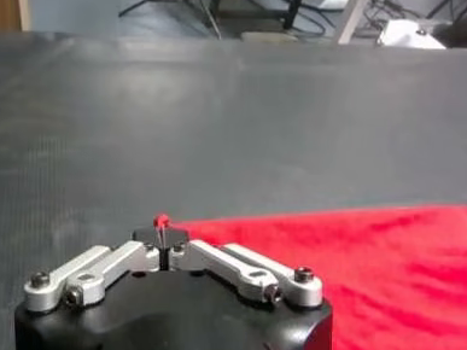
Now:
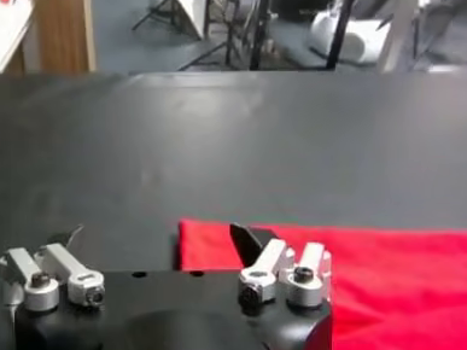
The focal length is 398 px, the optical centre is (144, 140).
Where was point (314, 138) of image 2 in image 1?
[307, 151]
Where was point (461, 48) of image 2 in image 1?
[420, 1]
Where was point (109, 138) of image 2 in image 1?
[12, 149]
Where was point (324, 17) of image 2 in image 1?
out of view
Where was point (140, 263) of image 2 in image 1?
out of view
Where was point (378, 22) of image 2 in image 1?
out of view
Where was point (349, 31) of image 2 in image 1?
out of view
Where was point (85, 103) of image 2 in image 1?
out of view
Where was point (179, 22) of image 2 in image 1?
out of view
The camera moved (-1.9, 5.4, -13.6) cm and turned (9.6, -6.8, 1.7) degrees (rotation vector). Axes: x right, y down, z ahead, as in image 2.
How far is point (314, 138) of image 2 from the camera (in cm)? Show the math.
Match in image 1: (307, 151)
Lens distortion: small
With the camera's turn undone = (307, 151) rotated by (-9.6, 6.8, -1.7) degrees = (370, 215)
Parallax in y = 215 - 138 = 77 px
Pixels from centre = 215 - 140 = 75 px
Depth = (focal length × move down - pixels from centre × move ahead) / parallax = (398 × 5.4 - 75 × (-13.6)) / 77 = (2149.2 - (-1020)) / 77 = 3169.2 / 77 = 41.2 cm
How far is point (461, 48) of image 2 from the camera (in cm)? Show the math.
Match in image 1: (420, 1)
Lens distortion: too large to triangulate
Depth ≈ 292.1 cm
